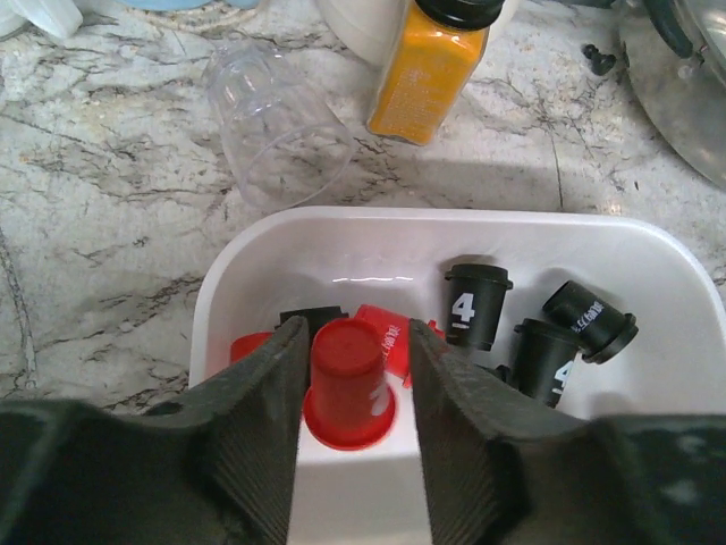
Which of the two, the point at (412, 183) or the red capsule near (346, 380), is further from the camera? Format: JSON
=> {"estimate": "point at (412, 183)"}
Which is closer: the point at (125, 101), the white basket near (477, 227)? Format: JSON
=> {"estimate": "white basket near (477, 227)"}
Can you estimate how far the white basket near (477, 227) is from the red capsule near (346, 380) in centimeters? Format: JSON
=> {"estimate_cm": 11.1}
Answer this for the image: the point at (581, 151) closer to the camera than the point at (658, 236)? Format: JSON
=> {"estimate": false}
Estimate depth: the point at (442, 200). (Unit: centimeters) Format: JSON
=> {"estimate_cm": 27.5}
